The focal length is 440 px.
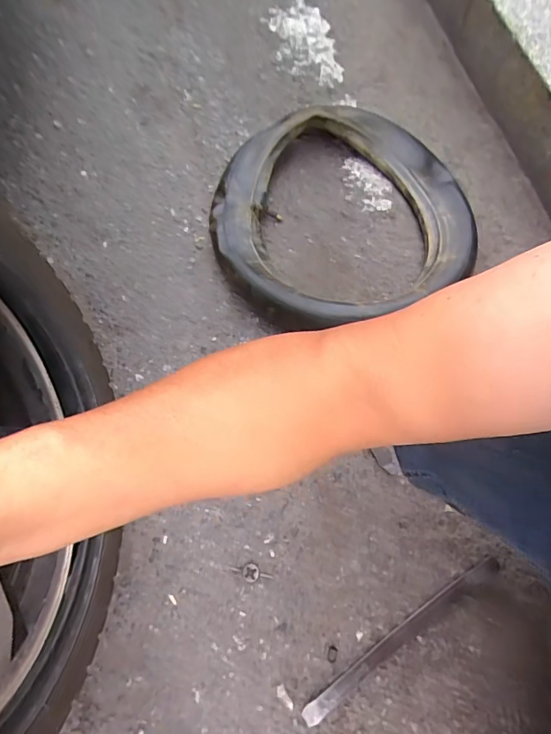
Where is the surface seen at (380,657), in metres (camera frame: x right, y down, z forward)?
(0.121, 0.336, 0.510)

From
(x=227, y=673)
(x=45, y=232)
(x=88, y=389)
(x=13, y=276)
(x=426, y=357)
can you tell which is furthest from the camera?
(x=45, y=232)

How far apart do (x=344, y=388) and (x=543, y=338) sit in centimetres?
9.9

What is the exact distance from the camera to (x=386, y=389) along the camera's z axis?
24.3 centimetres

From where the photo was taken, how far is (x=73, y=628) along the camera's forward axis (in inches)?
13.12

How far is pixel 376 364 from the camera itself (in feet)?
0.801

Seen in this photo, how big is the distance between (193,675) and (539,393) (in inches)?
19.58

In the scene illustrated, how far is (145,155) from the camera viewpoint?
77.2cm

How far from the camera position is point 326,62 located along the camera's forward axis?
2.779ft

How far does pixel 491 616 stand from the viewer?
52.9cm

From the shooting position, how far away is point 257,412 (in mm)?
230

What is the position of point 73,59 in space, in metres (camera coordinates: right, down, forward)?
(-0.391, -0.597, 0.855)

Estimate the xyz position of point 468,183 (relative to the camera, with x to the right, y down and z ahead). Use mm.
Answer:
(336, -319, 771)

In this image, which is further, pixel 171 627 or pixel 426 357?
pixel 171 627

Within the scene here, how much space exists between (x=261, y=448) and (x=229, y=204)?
0.539 m

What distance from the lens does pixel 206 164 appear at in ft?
2.523

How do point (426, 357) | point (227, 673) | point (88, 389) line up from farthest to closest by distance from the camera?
point (227, 673), point (88, 389), point (426, 357)

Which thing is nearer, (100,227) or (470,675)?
(470,675)

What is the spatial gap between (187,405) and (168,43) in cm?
95.2

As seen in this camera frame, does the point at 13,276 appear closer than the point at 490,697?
Yes

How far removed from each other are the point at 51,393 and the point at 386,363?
0.343 m

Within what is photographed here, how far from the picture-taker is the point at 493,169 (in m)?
0.779

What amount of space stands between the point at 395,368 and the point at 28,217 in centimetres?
72.6
